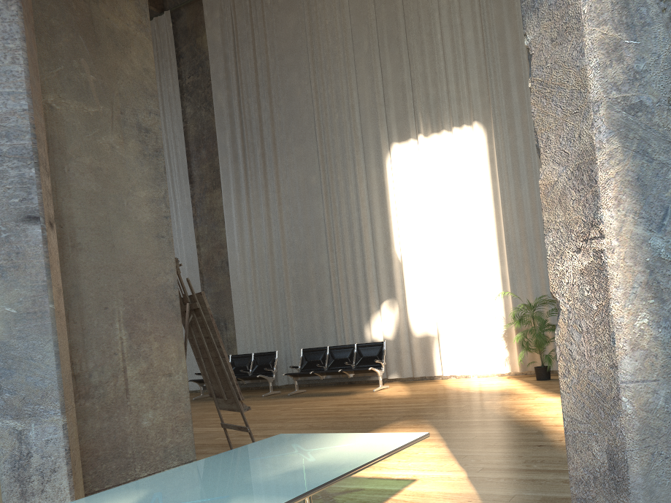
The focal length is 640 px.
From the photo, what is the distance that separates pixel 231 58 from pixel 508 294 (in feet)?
25.7

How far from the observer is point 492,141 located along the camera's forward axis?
443 inches

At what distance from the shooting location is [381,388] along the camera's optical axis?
10.9 m

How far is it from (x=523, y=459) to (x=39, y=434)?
3.31 metres

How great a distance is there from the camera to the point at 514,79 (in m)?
11.1

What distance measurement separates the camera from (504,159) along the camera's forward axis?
1110cm

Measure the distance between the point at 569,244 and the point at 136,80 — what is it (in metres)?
4.02

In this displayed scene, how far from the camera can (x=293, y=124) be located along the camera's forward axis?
1340 centimetres

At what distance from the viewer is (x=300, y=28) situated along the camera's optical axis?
529 inches

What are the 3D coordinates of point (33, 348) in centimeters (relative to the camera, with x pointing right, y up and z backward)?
(-148, -48, -315)

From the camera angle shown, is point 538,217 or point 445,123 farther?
point 445,123

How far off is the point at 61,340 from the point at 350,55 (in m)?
10.6

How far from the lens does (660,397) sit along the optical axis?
66.1 inches

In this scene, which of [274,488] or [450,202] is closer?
[274,488]

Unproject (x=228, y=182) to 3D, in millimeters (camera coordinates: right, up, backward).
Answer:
(-2306, 1477, -14271)

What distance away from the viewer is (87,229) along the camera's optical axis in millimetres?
4398

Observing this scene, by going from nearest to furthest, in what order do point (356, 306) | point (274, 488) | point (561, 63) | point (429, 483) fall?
point (561, 63), point (274, 488), point (429, 483), point (356, 306)

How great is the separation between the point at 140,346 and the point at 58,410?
1.46 metres

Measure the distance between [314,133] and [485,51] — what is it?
12.0 feet

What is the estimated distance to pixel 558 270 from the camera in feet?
6.36

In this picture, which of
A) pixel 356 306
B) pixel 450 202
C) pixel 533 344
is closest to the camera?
pixel 533 344

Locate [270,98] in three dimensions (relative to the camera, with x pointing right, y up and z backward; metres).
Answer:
(-1.33, 3.10, -13.74)

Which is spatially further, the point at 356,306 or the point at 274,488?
the point at 356,306
